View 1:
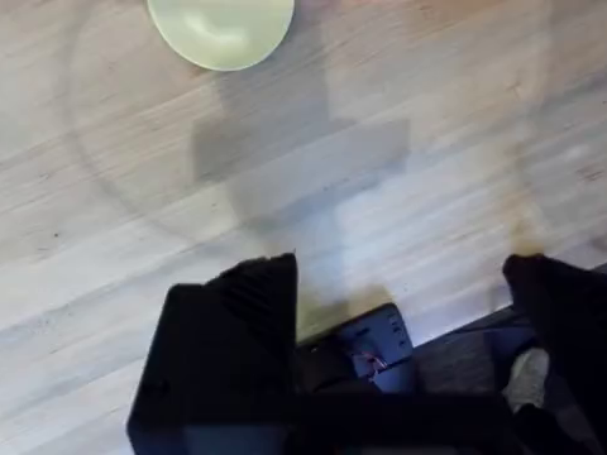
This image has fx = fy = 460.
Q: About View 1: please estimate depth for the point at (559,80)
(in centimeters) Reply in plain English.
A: Looks like 44.4 centimetres.
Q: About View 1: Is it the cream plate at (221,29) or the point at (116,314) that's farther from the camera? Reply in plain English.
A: It's the point at (116,314).
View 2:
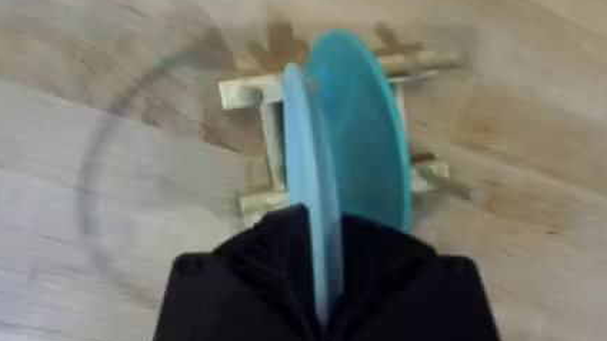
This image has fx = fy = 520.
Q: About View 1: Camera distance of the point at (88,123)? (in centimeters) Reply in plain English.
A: Approximately 38.8 centimetres.
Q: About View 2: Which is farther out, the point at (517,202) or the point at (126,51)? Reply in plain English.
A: The point at (517,202) is the farther one.
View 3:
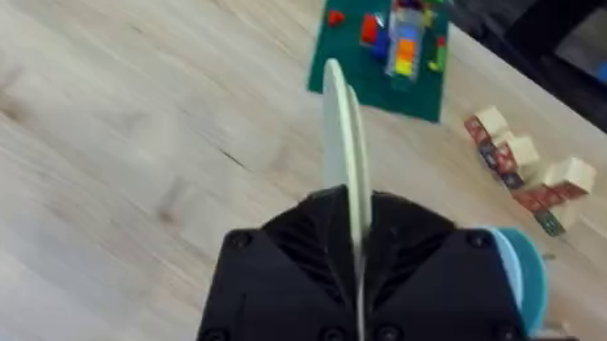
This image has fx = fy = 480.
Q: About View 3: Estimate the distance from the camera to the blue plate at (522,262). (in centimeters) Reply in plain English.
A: It's 40.7 centimetres away.
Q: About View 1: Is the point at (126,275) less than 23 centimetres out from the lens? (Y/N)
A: N.
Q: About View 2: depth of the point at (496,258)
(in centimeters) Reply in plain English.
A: 34.7 centimetres or so.
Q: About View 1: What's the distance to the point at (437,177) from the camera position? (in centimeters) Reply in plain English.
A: About 45.9 centimetres.
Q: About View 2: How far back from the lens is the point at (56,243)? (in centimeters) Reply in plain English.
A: That's 29.4 centimetres.
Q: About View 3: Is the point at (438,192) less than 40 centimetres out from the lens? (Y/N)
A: N.
